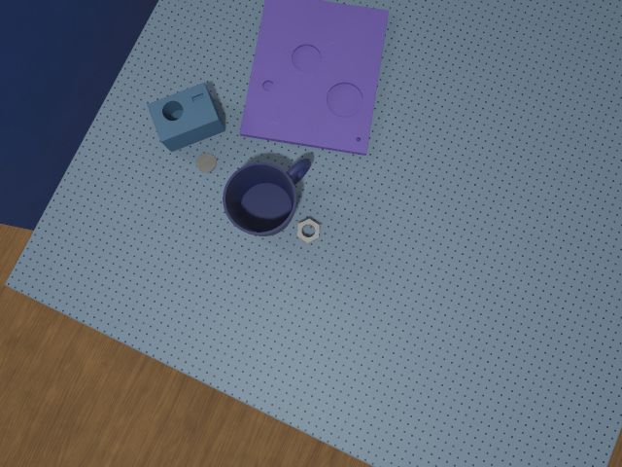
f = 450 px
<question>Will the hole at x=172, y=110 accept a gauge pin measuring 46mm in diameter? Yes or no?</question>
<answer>No</answer>
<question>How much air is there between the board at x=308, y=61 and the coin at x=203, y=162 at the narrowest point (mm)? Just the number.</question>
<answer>42</answer>
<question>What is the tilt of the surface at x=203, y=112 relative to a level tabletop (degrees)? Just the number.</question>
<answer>0</answer>
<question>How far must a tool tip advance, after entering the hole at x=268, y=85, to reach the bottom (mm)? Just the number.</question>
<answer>4</answer>
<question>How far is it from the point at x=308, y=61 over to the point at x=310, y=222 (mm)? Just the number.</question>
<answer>208</answer>
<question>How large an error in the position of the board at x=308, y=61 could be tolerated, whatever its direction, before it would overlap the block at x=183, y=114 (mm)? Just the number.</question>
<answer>20</answer>
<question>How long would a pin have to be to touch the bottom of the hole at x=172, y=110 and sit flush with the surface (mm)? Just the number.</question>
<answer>28</answer>
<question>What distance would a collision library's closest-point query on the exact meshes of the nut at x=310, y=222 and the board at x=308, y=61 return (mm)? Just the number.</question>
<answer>92</answer>
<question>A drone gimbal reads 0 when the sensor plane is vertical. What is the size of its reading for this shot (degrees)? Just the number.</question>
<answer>83</answer>
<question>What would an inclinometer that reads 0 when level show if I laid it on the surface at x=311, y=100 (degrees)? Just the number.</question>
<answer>0</answer>
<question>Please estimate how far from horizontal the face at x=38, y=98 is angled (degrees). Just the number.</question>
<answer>90</answer>
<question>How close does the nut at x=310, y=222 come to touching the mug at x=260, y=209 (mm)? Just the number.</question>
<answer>9</answer>
